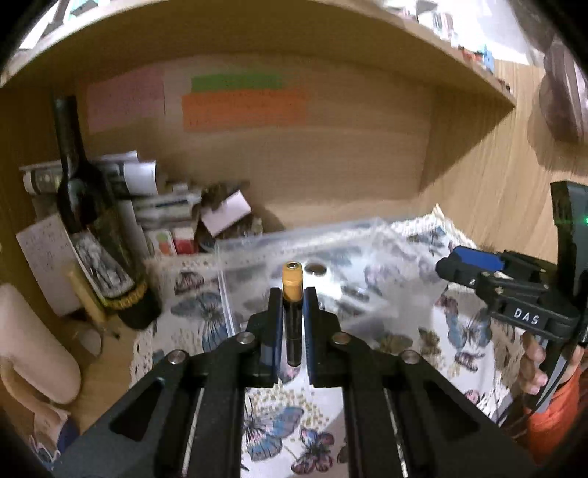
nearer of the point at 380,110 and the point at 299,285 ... the point at 299,285
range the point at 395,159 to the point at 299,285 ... 447 mm
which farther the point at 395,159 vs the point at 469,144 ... the point at 395,159
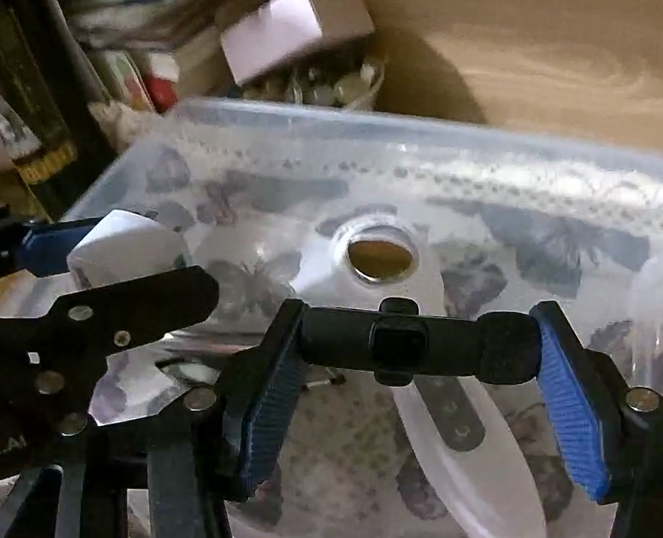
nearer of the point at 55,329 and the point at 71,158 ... the point at 55,329
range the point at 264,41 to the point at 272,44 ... 6 mm
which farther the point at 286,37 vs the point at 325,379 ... the point at 286,37
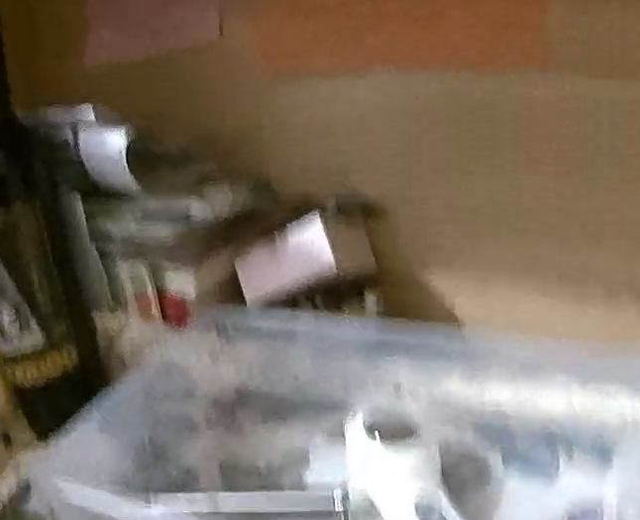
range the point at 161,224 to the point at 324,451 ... 176 mm
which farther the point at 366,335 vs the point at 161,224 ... the point at 161,224
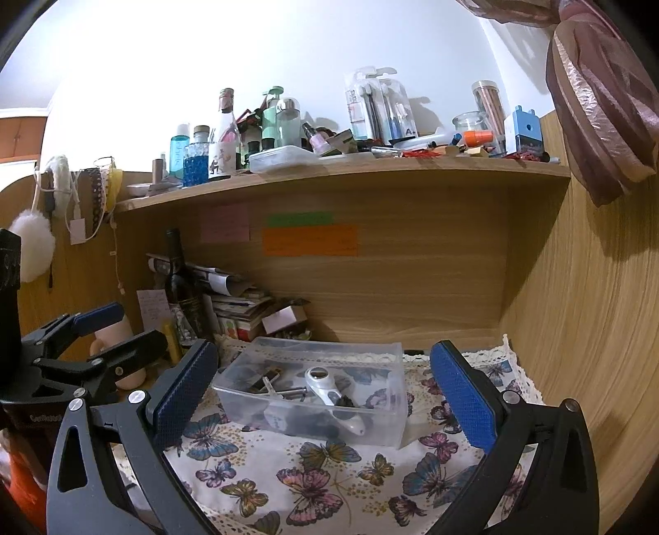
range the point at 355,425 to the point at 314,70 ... 661 mm
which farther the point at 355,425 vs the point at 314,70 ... the point at 314,70
